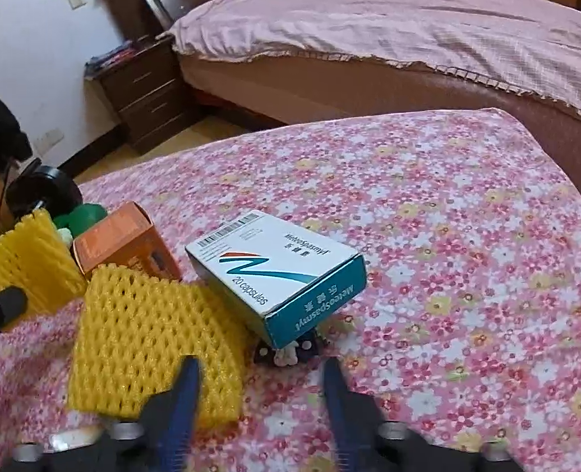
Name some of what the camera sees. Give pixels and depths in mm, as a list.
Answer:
- orange box (121, 243): 170 mm
- teal-white medicine box (278, 273): 139 mm

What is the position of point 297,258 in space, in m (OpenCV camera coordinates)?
(0.003, 0.009, 0.144)

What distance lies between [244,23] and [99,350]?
141.1 cm

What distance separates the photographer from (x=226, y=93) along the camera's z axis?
1.388m

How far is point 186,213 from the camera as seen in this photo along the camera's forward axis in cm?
24.8

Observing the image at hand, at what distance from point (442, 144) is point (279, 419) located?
0.734ft

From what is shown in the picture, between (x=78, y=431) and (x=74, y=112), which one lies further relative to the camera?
(x=74, y=112)

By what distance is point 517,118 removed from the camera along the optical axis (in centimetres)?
53.0

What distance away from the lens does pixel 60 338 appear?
0.192 metres

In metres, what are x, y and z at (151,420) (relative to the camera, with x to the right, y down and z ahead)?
(-0.035, 0.047, 0.075)

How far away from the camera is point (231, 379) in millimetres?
135

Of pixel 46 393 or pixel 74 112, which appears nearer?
pixel 46 393

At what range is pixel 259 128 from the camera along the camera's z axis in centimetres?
142.1

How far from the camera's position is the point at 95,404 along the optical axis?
0.115 meters

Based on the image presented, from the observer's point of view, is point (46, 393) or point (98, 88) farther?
point (98, 88)

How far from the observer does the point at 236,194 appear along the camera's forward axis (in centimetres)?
25.0

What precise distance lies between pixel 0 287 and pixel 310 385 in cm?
18.4

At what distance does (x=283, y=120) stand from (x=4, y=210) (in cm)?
116.2
